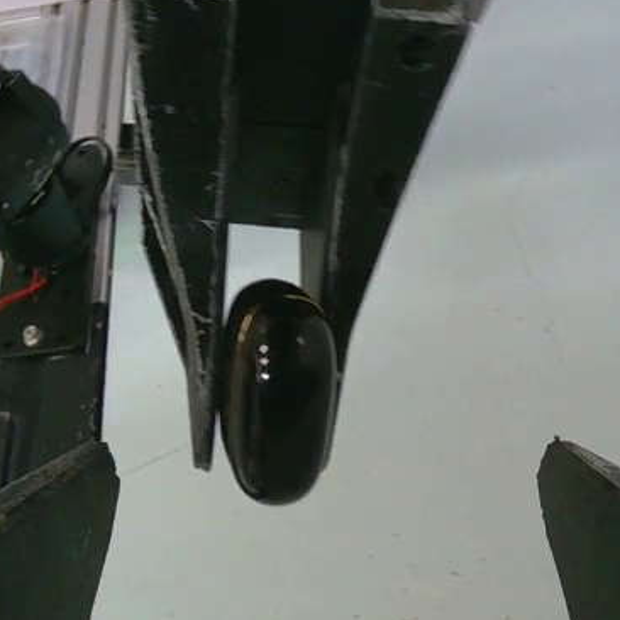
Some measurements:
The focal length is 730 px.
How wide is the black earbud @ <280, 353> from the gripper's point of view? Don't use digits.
Three centimetres
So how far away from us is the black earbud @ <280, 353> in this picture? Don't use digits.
Sixteen centimetres
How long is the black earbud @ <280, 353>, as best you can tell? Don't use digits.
Five centimetres
